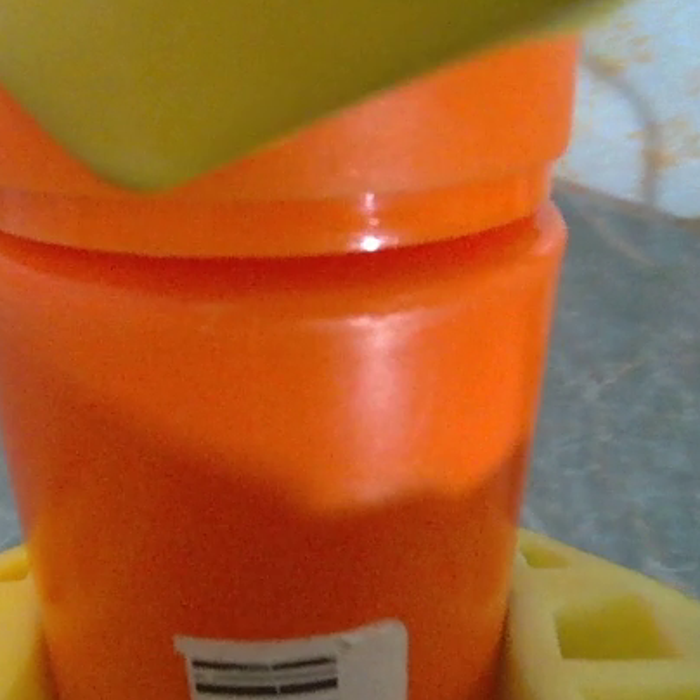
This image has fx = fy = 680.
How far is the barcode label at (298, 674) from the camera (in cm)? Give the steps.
Actual span ~ 1.9 cm
Endpoints: (187, 674), (406, 674)
Span in pixels = 406 - 187 = 219 px
Distance = focal length * actual span / span in pixels = 680 * 1.9 / 219 = 5.9 cm
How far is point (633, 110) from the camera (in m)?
0.560
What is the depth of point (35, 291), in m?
0.050
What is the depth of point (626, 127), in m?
0.570
